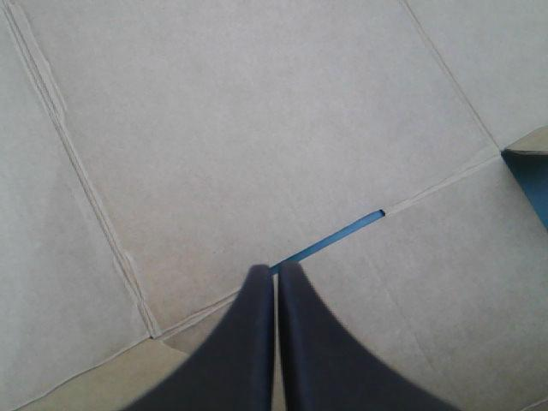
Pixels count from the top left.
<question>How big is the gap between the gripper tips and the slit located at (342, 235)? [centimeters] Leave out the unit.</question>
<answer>8.1</answer>
